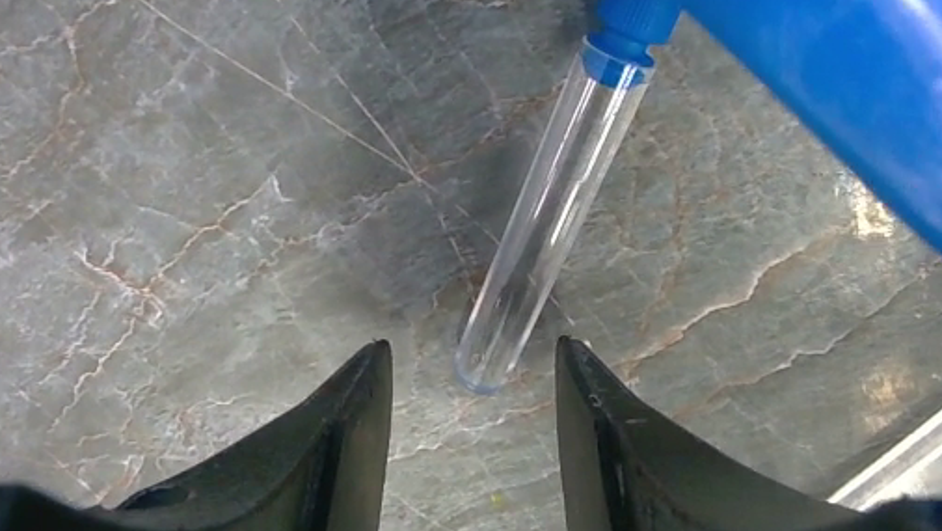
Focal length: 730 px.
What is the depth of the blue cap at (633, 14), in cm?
11.4
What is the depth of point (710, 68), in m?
0.12
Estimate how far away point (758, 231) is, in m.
0.14
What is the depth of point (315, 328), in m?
0.16
